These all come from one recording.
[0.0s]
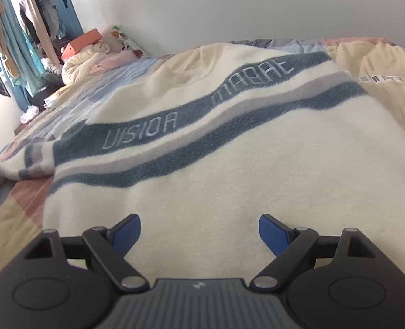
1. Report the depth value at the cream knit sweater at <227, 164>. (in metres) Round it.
I'd say 0.21 meters.
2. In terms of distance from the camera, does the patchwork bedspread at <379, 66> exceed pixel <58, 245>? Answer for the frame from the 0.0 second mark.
Yes
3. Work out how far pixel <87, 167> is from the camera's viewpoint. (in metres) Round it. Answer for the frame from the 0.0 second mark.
I'd estimate 0.30 meters.
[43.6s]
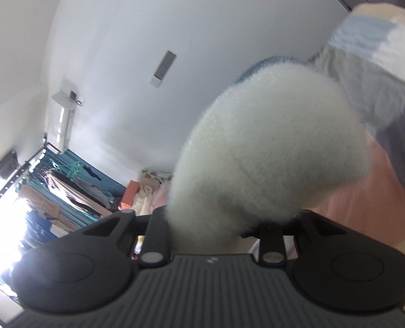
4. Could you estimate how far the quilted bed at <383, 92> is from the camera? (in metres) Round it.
I'd estimate 0.25 meters.
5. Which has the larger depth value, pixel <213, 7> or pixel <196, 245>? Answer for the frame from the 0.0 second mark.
The farther one is pixel <213, 7>.
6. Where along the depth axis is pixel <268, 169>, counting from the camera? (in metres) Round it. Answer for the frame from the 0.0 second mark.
I'd say 0.19 meters.
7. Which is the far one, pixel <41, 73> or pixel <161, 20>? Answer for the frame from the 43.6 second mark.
My answer is pixel <41, 73>.
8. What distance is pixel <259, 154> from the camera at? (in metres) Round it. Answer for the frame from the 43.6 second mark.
Approximately 0.07 meters.
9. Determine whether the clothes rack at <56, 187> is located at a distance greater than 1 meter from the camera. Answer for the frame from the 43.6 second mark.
Yes
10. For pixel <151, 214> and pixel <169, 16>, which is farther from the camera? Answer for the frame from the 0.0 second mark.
Pixel <169, 16>, by depth.
